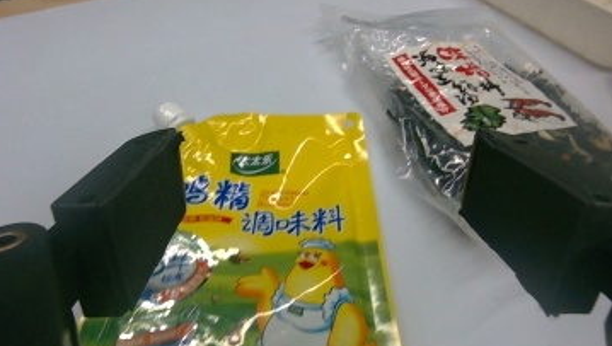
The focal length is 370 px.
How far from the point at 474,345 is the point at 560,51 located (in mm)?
331

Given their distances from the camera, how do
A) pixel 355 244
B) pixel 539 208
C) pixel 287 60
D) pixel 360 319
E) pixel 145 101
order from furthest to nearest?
pixel 287 60, pixel 145 101, pixel 355 244, pixel 360 319, pixel 539 208

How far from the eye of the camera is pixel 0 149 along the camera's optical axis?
0.240 metres

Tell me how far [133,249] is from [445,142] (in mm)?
214

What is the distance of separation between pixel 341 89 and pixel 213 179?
14.0 cm

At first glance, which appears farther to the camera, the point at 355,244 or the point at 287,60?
the point at 287,60

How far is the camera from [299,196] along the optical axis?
0.229 meters

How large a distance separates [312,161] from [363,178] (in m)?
0.036

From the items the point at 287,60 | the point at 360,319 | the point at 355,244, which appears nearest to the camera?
the point at 360,319

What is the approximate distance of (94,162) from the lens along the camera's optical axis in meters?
0.240

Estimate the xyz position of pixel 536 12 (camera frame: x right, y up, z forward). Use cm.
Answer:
(23.9, 16.6, 38.1)

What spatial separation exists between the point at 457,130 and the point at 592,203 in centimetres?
19.4

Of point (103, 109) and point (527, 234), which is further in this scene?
point (103, 109)

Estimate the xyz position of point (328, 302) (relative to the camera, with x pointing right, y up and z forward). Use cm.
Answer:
(1.1, -6.2, 17.8)

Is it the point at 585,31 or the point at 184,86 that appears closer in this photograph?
the point at 184,86

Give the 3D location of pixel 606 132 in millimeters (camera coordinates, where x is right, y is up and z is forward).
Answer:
(221, 30, 272)

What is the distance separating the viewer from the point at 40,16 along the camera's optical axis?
340mm

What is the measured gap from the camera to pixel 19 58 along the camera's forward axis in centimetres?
29.9

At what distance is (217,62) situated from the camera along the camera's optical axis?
31.8cm

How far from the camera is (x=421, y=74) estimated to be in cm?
29.8

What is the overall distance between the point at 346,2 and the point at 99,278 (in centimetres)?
40.3

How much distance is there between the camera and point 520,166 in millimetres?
83

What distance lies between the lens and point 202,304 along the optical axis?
0.171 m
